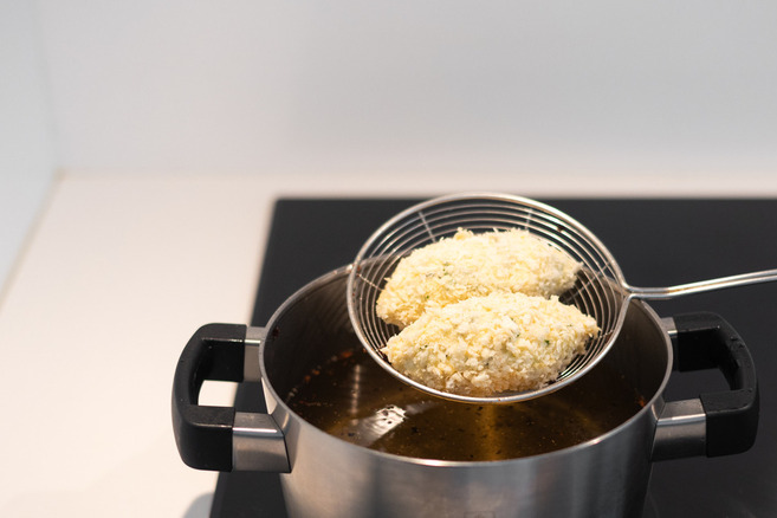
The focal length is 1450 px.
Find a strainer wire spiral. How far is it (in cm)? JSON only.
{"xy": [486, 219], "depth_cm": 79.1}
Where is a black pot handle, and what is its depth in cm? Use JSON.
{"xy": [187, 383], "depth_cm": 67.7}
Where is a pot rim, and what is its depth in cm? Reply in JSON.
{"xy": [451, 464], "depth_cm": 61.4}
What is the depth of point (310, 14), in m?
0.986
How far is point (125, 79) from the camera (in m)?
1.011
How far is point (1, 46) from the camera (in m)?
0.926
